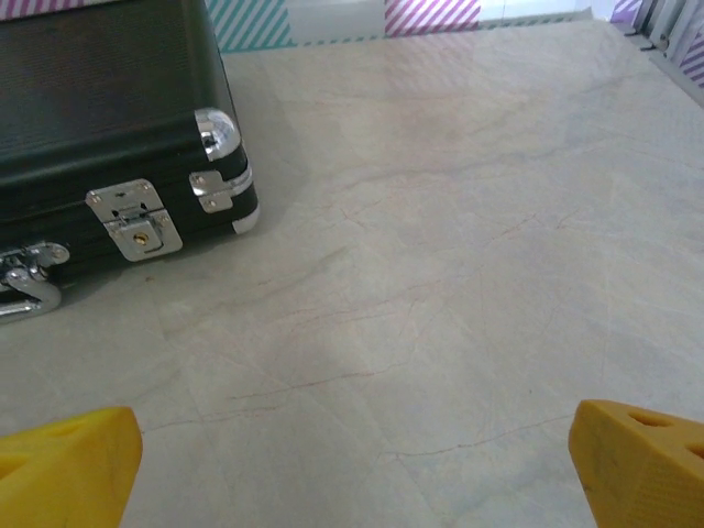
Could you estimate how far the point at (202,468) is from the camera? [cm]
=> 15.8
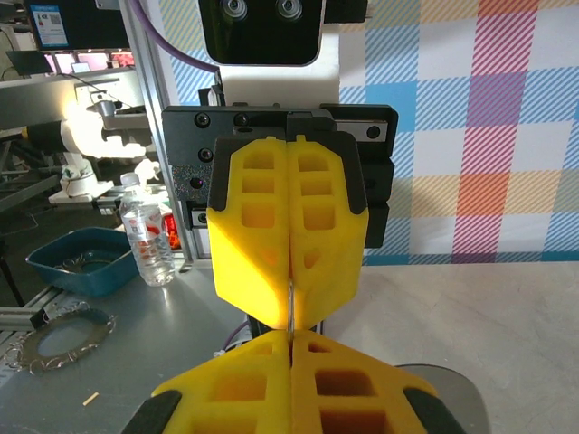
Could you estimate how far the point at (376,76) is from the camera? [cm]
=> 61.4
